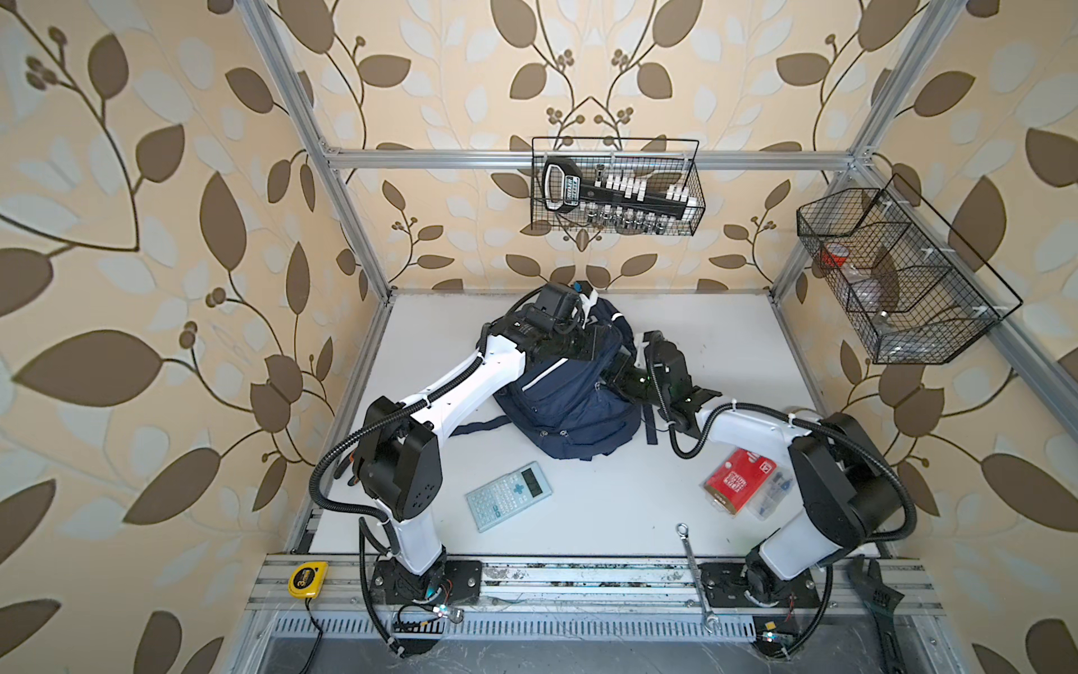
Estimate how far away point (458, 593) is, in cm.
74.5
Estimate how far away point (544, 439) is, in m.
0.844
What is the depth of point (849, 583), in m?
0.759
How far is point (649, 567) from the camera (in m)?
0.778
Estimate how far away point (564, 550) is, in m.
0.794
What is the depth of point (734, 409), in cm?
60.5
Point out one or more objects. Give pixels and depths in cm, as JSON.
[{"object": "red book", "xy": [740, 476], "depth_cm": 86.6}, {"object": "black adjustable wrench", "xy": [879, 598], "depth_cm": 72.3}, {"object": "silver combination wrench", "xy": [712, 620], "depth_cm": 71.1}]
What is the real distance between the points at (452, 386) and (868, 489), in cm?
49.7
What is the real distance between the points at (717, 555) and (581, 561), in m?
0.258
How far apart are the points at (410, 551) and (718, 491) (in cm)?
60.5
